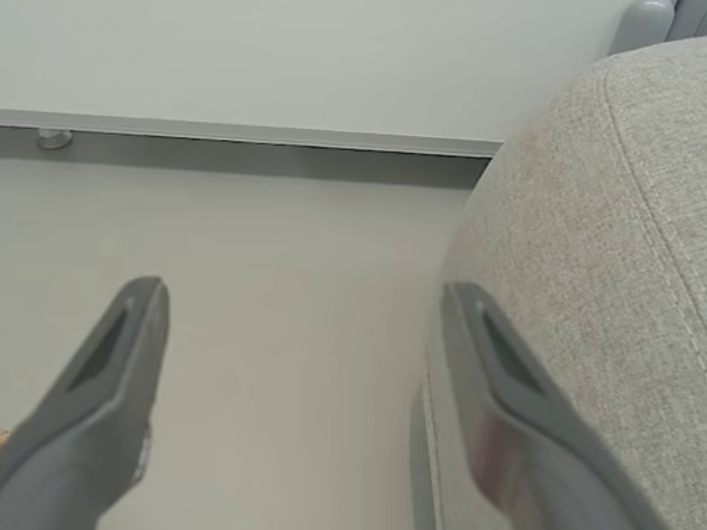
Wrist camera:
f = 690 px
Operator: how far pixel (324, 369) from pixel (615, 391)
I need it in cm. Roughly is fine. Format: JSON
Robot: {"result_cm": 37}
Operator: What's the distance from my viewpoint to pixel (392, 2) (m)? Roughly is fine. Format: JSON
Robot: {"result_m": 0.58}
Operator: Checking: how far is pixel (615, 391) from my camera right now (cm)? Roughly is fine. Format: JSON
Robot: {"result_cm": 24}
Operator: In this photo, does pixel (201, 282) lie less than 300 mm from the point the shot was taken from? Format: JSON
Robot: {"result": false}
